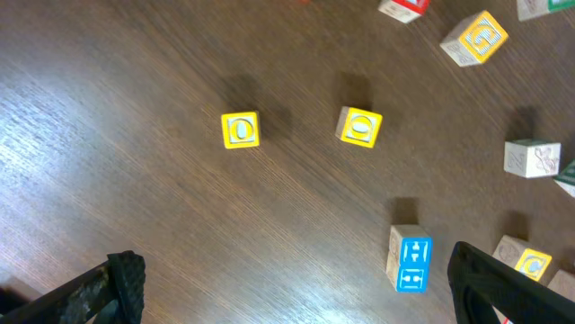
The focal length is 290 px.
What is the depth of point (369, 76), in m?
0.278
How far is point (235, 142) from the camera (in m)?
0.259
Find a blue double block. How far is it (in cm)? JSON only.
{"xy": [416, 246], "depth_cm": 28.4}
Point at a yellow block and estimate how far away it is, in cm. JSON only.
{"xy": [240, 122], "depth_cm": 25.5}
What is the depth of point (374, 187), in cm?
30.2
